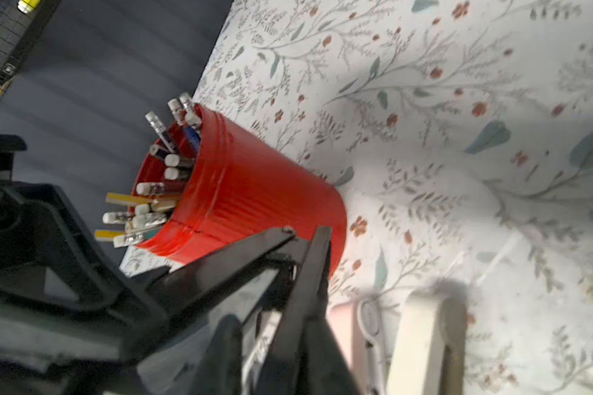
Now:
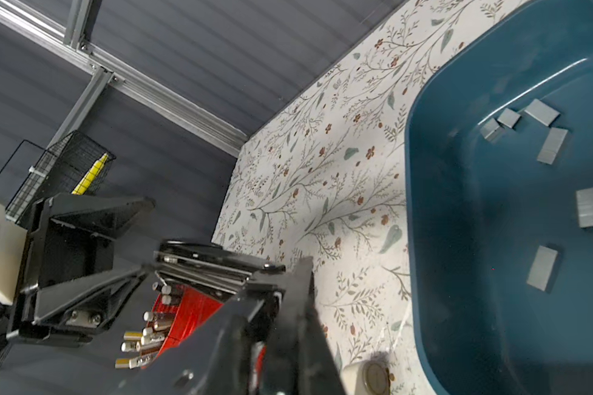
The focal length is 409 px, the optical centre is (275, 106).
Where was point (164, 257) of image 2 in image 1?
moved
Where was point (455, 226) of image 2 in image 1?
out of view
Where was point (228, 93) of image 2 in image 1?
out of view
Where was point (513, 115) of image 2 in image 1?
out of view
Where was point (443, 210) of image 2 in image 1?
out of view
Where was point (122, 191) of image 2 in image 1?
out of view
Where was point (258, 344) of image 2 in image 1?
on the gripper
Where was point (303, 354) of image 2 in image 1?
on the gripper
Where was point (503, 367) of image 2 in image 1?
out of view
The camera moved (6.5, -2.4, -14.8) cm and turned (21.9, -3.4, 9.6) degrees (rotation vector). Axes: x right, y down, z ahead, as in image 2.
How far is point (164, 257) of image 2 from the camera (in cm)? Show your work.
In image 1: it moved, so can't triangulate
Depth: about 22.3 cm
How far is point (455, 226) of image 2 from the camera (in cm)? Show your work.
In image 1: out of view, so can't triangulate
Depth: about 31.5 cm
